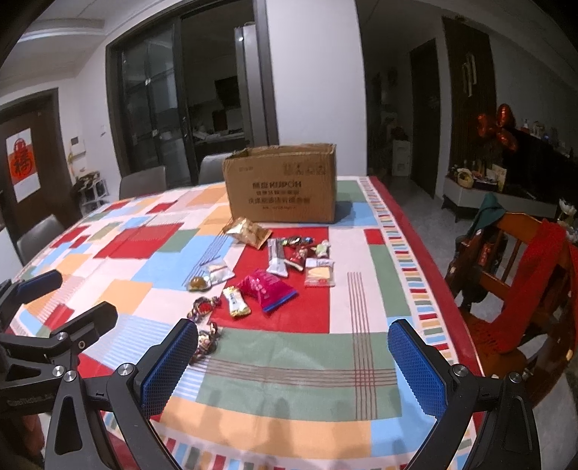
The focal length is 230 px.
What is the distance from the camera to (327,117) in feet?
4.580

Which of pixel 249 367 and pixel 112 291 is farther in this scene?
pixel 112 291

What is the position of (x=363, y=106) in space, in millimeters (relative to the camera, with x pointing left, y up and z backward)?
(-486, 860, -1319)

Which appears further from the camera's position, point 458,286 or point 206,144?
point 206,144

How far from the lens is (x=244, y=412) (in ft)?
0.559

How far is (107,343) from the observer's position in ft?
0.776

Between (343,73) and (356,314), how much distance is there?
1527 mm

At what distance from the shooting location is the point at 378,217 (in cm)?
50.0

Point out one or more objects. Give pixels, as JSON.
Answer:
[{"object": "red cloth", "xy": [534, 278]}]

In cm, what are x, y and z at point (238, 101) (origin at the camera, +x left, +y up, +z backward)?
(85.2, 226.7, -340.0)

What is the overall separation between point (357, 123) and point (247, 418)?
63.34 inches

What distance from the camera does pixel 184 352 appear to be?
8.6 cm

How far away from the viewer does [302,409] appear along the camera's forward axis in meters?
0.171

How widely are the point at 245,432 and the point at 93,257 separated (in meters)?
0.620

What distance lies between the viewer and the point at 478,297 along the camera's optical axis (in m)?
0.466

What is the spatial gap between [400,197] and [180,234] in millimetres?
2680

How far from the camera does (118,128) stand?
5.246 ft

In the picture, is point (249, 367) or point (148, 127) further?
point (148, 127)
